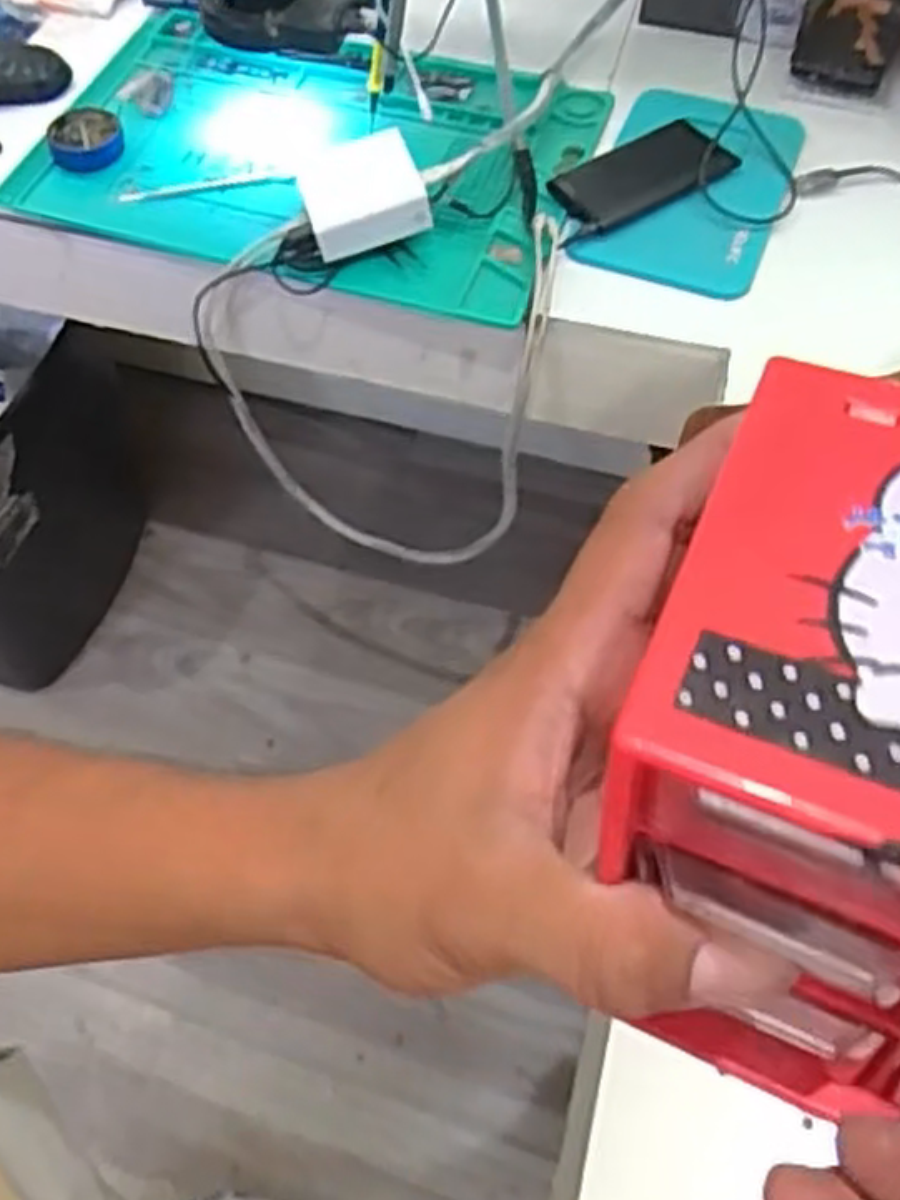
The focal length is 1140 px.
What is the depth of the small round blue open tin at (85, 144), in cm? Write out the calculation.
Edge pixels: (46, 141), (124, 141)
Real size ≈ 6.5 cm
Size in pixels = 124 − 46 = 78 px
Depth = focal length × real size / size in pixels = 1140 × 6.5 / 78 = 95.0 cm
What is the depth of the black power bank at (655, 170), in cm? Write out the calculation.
Edge pixels: (566, 215), (716, 143)
Real size ≈ 13.2 cm
Size in pixels = √((716 − 566)² + (215 − 143)²) = 166 px
Depth = focal length × real size / size in pixels = 1140 × 13.2 / 166 = 90.7 cm
